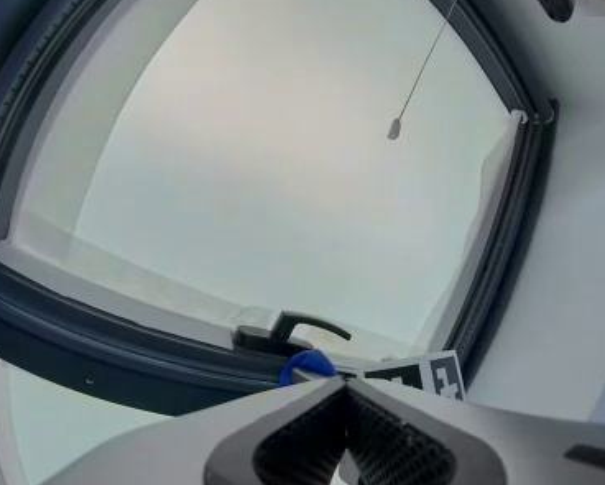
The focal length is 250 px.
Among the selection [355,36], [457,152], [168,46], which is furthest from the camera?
[457,152]

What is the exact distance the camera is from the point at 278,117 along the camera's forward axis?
0.318 m

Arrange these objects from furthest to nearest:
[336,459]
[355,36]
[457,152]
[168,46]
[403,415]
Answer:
[457,152], [355,36], [168,46], [336,459], [403,415]

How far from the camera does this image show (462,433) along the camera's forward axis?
0.168 ft

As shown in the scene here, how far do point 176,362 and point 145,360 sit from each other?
3.4 cm

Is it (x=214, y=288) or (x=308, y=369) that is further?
(x=214, y=288)

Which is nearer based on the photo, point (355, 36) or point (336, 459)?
point (336, 459)

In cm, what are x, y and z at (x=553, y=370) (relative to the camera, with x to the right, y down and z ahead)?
(47.4, 24.9, 29.7)

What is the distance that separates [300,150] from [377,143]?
0.132 metres

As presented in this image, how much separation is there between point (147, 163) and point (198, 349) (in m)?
0.224

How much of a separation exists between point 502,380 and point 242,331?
0.527 metres

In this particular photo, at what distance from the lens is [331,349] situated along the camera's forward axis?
1.326 ft

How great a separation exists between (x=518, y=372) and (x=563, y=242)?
0.995ft

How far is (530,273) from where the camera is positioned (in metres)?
0.412

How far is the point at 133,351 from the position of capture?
0.234 metres

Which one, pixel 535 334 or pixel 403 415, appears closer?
pixel 403 415

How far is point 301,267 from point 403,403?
0.291 meters

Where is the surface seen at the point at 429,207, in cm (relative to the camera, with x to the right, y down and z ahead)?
(24.0, -6.8, 43.1)

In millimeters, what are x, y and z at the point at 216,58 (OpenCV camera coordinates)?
(-117, -235, 278)

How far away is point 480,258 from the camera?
1.553 ft

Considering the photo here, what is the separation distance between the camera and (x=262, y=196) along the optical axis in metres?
0.329

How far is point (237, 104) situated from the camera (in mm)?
299

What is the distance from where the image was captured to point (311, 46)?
1.028ft
